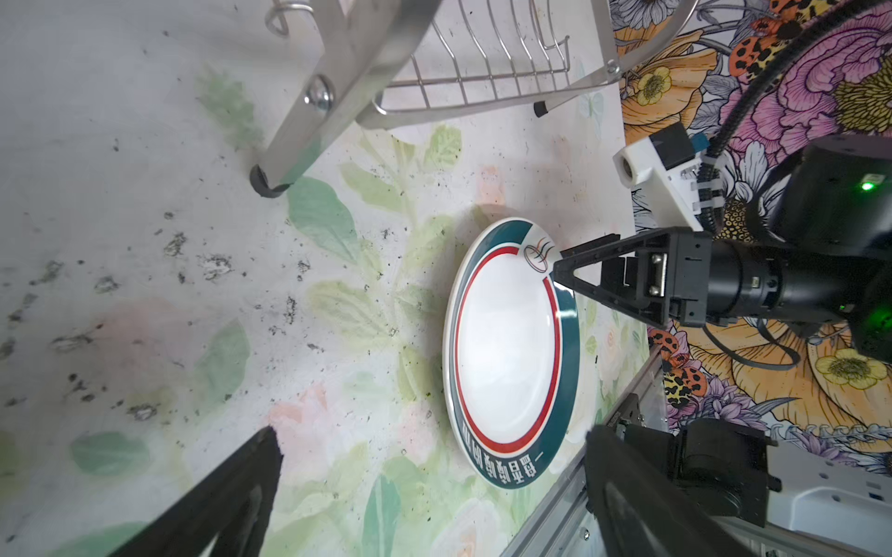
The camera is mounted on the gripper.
Please report the left/right offset of the pale plate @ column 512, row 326 from the gripper. Give it in centimetres.
Answer: 6.8 cm right
How far away along the pointing direction is the pale plate from the gripper fingertips in centimetres?
Answer: 16.7 cm
